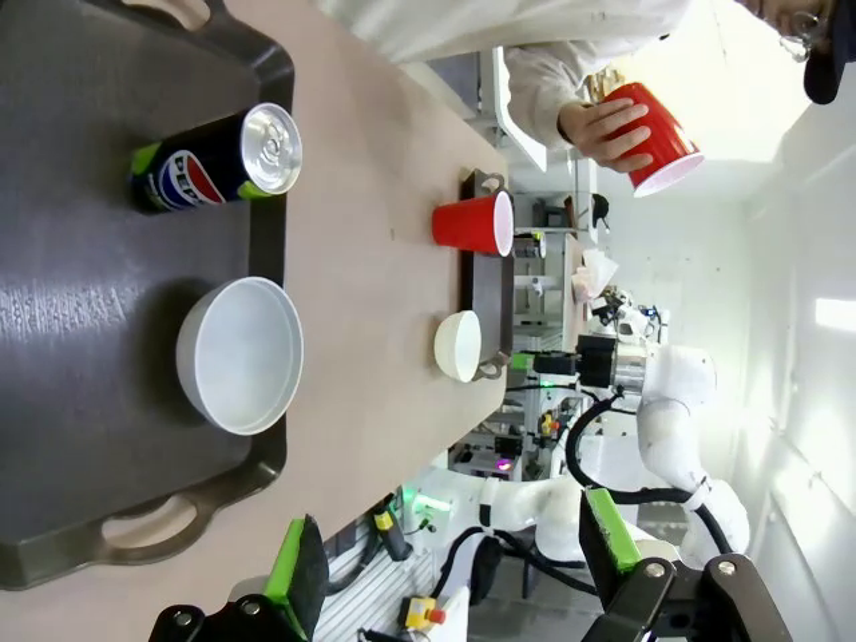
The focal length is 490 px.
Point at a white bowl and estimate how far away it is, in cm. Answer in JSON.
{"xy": [238, 351], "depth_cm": 36.6}
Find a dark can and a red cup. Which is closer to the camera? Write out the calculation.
Dark can: pixel (242, 157), depth ≈ 22.5 cm
Red cup: pixel (476, 224), depth ≈ 69.0 cm
Comparison: 22.5 < 69.0
Closer: dark can
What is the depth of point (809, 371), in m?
2.532
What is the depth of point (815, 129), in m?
2.409
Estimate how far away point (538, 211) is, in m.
5.029
